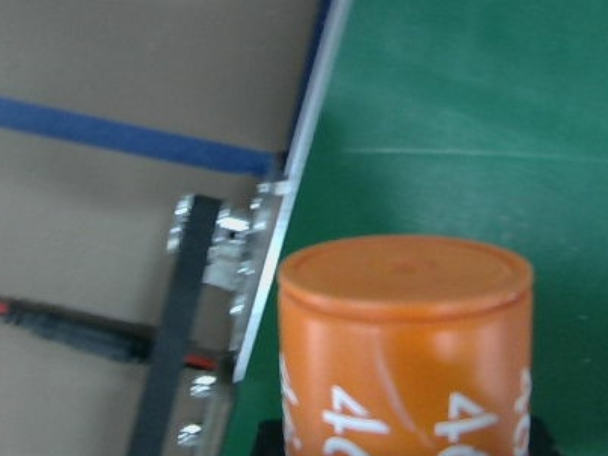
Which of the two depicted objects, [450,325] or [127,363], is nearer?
[450,325]

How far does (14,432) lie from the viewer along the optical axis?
0.870ft

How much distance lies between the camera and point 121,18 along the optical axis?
0.239m

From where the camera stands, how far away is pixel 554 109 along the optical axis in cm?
18.5

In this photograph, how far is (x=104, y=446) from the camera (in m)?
0.270

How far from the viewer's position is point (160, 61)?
0.798ft

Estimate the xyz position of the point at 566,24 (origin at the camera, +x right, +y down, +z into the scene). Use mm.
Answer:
(70, -54, 181)

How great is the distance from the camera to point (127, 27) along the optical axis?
24.0 cm

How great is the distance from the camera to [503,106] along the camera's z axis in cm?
18.4

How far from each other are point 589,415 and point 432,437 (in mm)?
114

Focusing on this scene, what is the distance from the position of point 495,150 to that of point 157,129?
0.396ft

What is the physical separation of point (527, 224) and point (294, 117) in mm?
97

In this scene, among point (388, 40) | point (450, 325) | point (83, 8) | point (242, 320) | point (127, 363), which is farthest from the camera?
point (127, 363)

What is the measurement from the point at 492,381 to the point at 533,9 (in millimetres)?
109

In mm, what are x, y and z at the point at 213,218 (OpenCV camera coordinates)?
(-27, -3, 215)

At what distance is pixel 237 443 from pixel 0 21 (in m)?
0.157

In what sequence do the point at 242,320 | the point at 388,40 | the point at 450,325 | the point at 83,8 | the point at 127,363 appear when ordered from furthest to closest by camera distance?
the point at 127,363
the point at 83,8
the point at 242,320
the point at 388,40
the point at 450,325

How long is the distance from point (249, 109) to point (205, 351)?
8.6cm

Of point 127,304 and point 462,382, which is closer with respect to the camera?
point 462,382

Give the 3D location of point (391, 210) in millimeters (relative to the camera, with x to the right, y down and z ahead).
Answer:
(24, -5, 187)

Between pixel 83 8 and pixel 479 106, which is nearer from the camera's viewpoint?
pixel 479 106

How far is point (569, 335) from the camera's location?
0.199 meters

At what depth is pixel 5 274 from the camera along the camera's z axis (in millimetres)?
253
